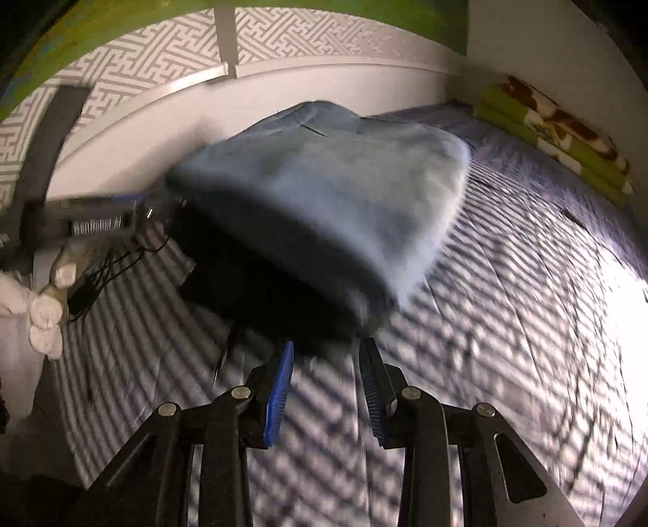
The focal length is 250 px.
the spot at (139, 280) camera depth: 11.4 inches
the spot at (429, 118) camera range: 30.0 inches
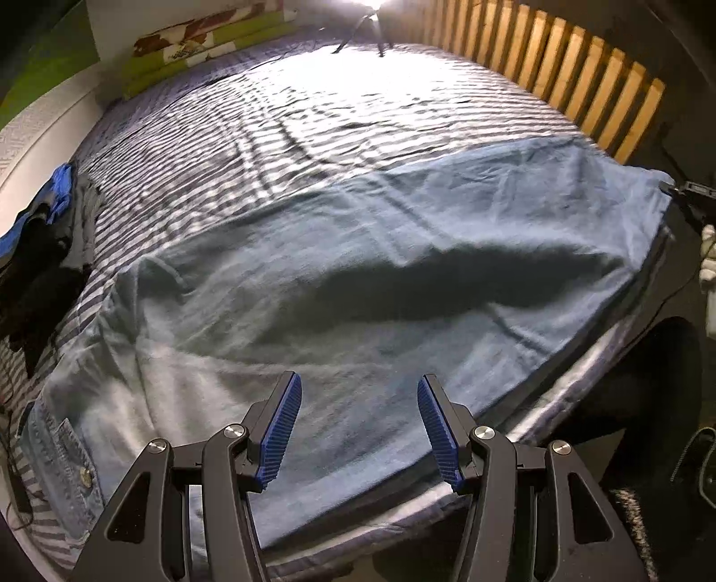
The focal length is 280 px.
the spot at (425, 210) camera depth: 9.4 inches
the spot at (499, 395) camera range: 6.3 inches
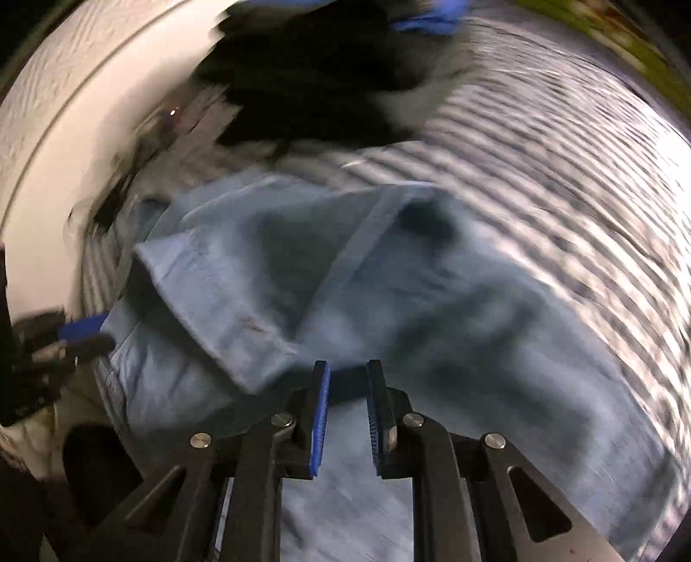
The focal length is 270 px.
the spot at (339, 189) camera depth: 6.9 inches
the spot at (374, 217) camera range: 5.5 inches
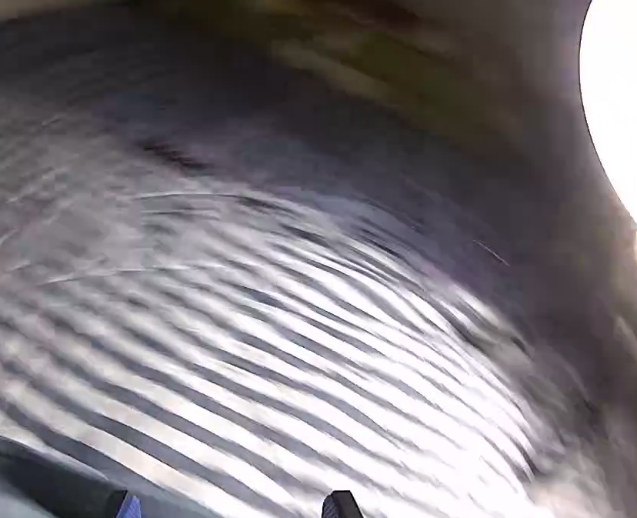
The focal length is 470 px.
the spot at (484, 253) camera depth: 24.7 inches
the spot at (81, 7) camera range: 38.6 inches
